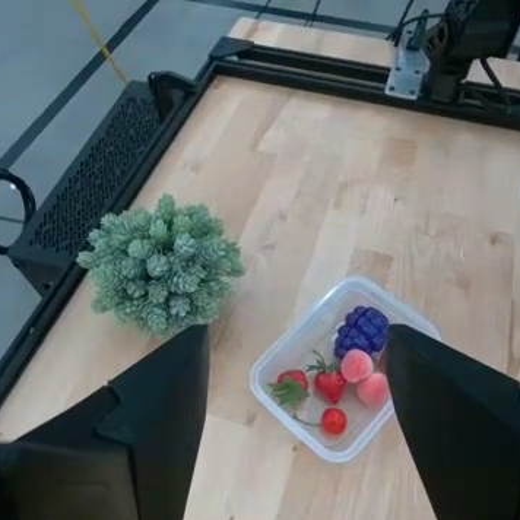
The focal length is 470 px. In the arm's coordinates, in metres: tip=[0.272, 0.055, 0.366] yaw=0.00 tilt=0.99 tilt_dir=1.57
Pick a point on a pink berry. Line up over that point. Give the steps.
Pink berry: pixel (357, 367)
Going straight down, the gripper lands: below the image
Error right in the image ≈ 0.083 m
Error up in the image ≈ 0.149 m
Image right, in the arm's axes = (cos(yaw), sin(yaw)) = (cos(0.00), sin(0.00)) = (1.000, 0.000)
Image up, in the arm's axes = (-sin(yaw), cos(yaw)) = (0.000, 1.000)
Move = error right × image right + error up × image up = 0.083 × (1.000, 0.000) + 0.149 × (0.000, 1.000) = (0.083, 0.149) m
Target = tip + move = (0.272, 0.055) + (0.083, 0.149) = (0.355, 0.204) m
Length of the move = √(0.083² + 0.149²) = 0.171 m
Lined up to begin with (within 0.02 m)? 0.171 ≥ 0.02, so no
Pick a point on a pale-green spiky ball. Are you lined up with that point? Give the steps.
Pale-green spiky ball: pixel (161, 260)
Going straight down, the gripper lands: below the image
Error right in the image ≈ -0.099 m
Error up in the image ≈ 0.207 m
Image right, in the arm's axes = (cos(yaw), sin(yaw)) = (cos(0.00), sin(0.00)) = (1.000, 0.000)
Image up, in the arm's axes = (-sin(yaw), cos(yaw)) = (0.000, 1.000)
Move = error right × image right + error up × image up = -0.099 × (1.000, 0.000) + 0.207 × (0.000, 1.000) = (-0.099, 0.207) m
Target = tip + move = (0.272, 0.055) + (-0.099, 0.207) = (0.173, 0.262) m
Length of the move = √((-0.099)² + 0.207²) = 0.229 m
Lined up (within 0.02 m)? 0.229 ≥ 0.02, so no
